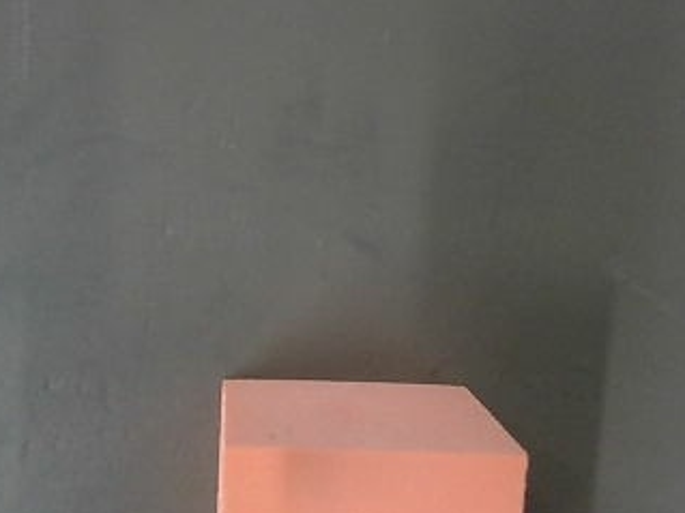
distance from camera to pixel (353, 226)? Answer: Around 9.7 inches.
Checking: how far is pixel (114, 402) from my camera right now? Answer: Around 9.7 inches.
Work out how far pixel (606, 41) is from the camera's viewpoint. Answer: Around 9.7 inches.
Which of these is closer to the viewer: pixel (237, 466) or pixel (211, 116)? Answer: Pixel (237, 466).
what is distance of pixel (396, 67) to the camera Answer: Around 9.6 inches.
Range to pixel (415, 280)? Answer: Around 9.8 inches.
